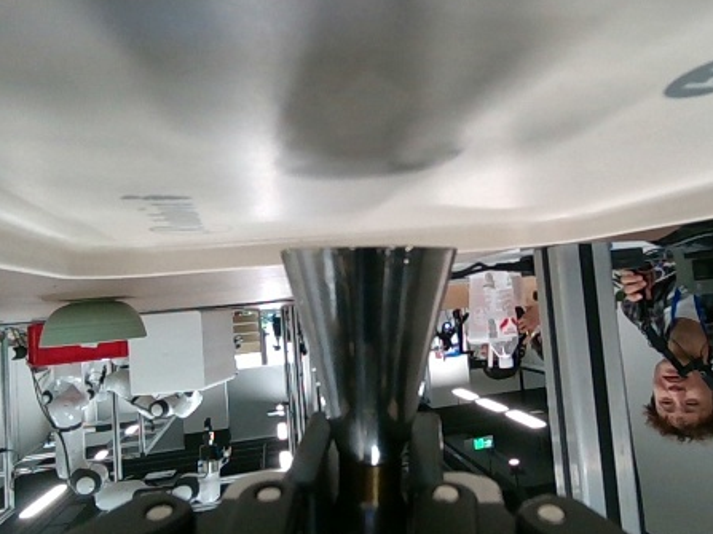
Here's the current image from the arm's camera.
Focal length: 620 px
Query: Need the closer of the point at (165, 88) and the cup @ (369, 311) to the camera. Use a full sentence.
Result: Comparing how far the point at (165, 88) and the cup @ (369, 311) are from the camera, the nearer is the point at (165, 88).
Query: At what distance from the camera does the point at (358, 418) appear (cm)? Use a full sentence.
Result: The distance from the camera to the point at (358, 418) is 13.5 cm.
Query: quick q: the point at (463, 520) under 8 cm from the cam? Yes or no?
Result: No.
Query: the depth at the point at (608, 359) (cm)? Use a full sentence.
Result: In camera coordinates, the point at (608, 359) has a depth of 39.4 cm.
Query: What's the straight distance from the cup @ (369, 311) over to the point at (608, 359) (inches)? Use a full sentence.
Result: A straight line from the cup @ (369, 311) to the point at (608, 359) would be 12.5 in long.
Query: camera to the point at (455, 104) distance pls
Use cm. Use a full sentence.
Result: From where the picture was taken, the point at (455, 104) is about 10.1 cm away.
